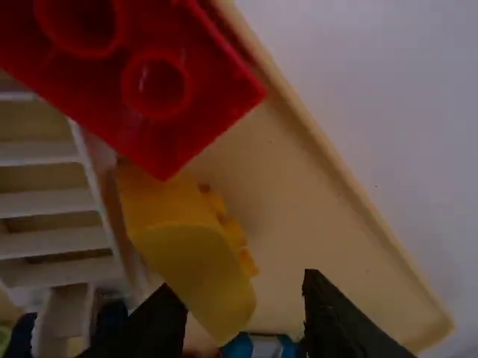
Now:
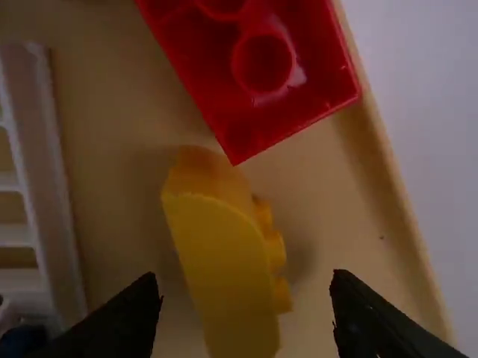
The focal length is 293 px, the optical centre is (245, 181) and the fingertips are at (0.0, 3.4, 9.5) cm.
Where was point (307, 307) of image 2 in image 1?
[270, 255]
